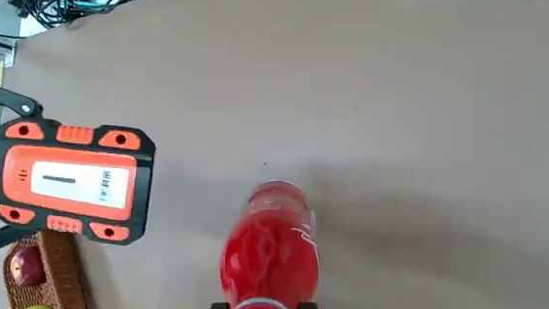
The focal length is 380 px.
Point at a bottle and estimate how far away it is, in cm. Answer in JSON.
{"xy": [270, 260], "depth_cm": 16.7}
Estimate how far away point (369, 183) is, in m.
0.422
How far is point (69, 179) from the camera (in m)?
0.183
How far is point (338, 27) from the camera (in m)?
0.456
